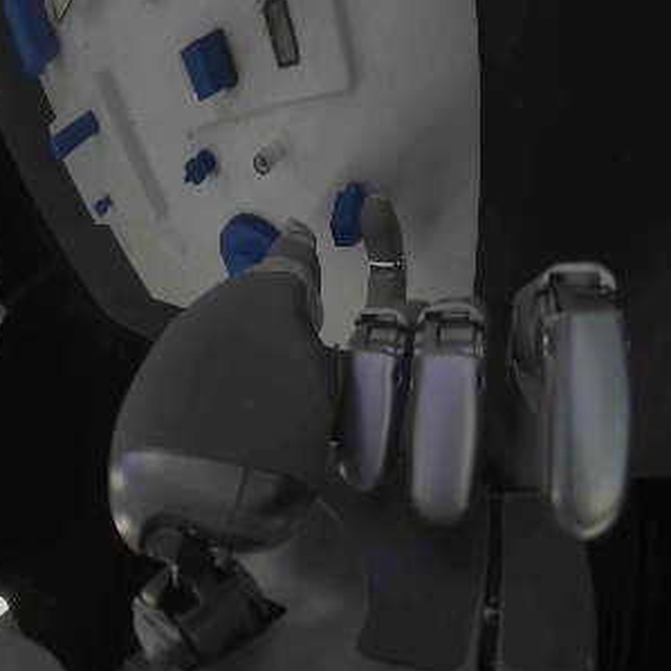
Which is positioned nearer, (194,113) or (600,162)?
(600,162)

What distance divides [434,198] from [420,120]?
0.101ft

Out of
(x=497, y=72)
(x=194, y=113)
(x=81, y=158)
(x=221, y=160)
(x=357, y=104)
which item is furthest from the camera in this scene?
(x=81, y=158)

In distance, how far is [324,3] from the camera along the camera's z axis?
0.083 meters

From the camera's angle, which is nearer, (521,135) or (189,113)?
(521,135)

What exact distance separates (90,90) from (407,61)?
0.221 meters

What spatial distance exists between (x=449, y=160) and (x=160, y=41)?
0.156 meters

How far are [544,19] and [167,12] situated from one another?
0.176 m

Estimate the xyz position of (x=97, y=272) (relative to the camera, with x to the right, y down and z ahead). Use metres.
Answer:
(-0.416, -0.072, 0.436)

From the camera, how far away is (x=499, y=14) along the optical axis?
7.1cm

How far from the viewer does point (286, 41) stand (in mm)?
97

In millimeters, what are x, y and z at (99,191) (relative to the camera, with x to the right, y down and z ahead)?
(-228, -101, 227)

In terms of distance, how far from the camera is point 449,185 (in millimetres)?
121

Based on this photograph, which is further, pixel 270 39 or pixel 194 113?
pixel 194 113

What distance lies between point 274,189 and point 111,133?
142 millimetres

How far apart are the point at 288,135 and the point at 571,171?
0.132 metres

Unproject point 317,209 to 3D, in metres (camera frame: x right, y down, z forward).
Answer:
(-0.010, -0.055, 0.162)

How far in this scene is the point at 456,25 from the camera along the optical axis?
0.079 meters

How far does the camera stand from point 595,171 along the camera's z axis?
9.0 cm

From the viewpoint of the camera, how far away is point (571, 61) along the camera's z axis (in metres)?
0.070

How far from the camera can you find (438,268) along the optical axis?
15.4cm

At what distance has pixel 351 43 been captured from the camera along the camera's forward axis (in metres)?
0.097

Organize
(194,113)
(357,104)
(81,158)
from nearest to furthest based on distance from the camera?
(357,104), (194,113), (81,158)
